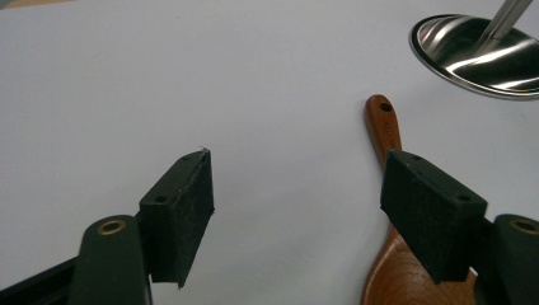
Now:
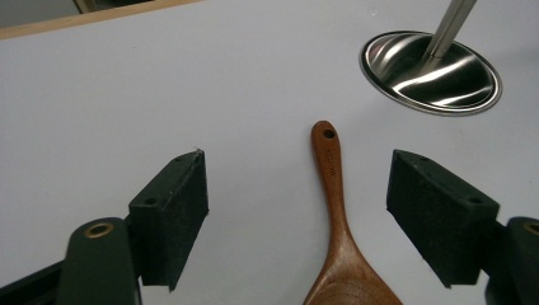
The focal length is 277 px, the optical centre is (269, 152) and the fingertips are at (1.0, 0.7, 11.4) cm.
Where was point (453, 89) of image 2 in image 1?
[514, 72]
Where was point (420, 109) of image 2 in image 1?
[477, 91]
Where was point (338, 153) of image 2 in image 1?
[396, 126]
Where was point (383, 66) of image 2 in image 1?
[435, 45]
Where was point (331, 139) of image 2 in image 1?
[388, 112]
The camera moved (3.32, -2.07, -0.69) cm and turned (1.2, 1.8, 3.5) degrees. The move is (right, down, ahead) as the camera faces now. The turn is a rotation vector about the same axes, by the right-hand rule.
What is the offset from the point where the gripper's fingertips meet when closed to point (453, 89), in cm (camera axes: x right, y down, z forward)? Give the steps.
In image 1: (514, 72)
Lens distortion: small
Corrected for the turn = (514, 72) rotated by (-1.2, -1.8, -3.5) degrees = (493, 66)
Disparity in x = 493 - 453 = 40 px
Pixels from centre = 493 - 269 = 224 px
Depth = (focal length × move right - pixels from centre × move ahead) / disparity = (277 × 3.32 - 224 × (-0.69)) / 40 = (919.64 - (-154.56)) / 40 = 1074.2 / 40 = 26.9 cm
Right of the camera ≈ 18.0 cm
Down from the camera ≈ -6.2 cm
From the fingertips = (right, down, depth) - fingertips = (18.0, -6.2, 26.9) - (1.0, 0.7, 11.4) = (17.0, -6.9, 15.5) cm
Would closing now pinch that exact spot? no
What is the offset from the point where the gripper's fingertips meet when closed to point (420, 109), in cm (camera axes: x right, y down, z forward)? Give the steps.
In image 1: (477, 91)
Lens distortion: small
Corrected for the turn = (477, 91) rotated by (-1.2, -1.8, -3.5) degrees = (459, 86)
Disparity in x = 459 - 420 = 39 px
Pixels from centre = 459 - 269 = 190 px
Depth = (focal length × move right - pixels from centre × move ahead) / disparity = (277 × 3.32 - 190 × (-0.69)) / 39 = (919.64 - (-131.1)) / 39 = 1050.74 / 39 = 26.9 cm
Right of the camera = (x - centre x) × depth / focal length = (420 - 269) × 26.9 / 277 = 14.7 cm
Down from the camera = (y - centre y) × depth / focal length = (109 - 152) × 26.9 / 277 = -4.2 cm
From the fingertips = (right, down, depth) - fingertips = (14.7, -4.2, 26.9) - (1.0, 0.7, 11.4) = (13.7, -4.9, 15.5) cm
Would closing now pinch that exact spot? no
